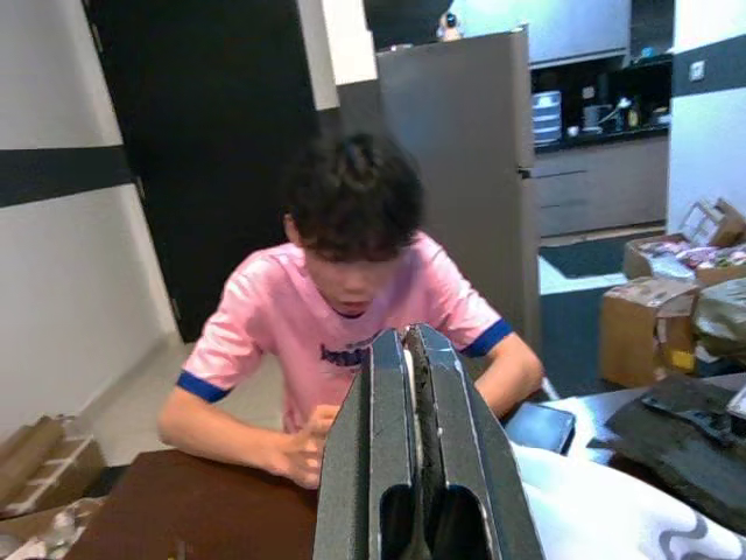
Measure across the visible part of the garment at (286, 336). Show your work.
True size ≈ 44.8 cm
Edge pixels: (178, 381), (457, 268)
Size in pixels = √((457 - 178)² + (381 - 268)²) = 301 px
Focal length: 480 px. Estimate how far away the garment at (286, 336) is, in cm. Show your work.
Distance = focal length · true size / size in pixels = 480 · 44.8 / 301 = 71.4 cm
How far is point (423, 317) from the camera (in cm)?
76.7
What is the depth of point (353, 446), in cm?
7.3
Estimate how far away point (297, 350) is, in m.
0.74
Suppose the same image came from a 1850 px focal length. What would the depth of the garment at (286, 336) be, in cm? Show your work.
Distance = focal length · true size / size in pixels = 1850 · 44.8 / 301 = 275.3 cm
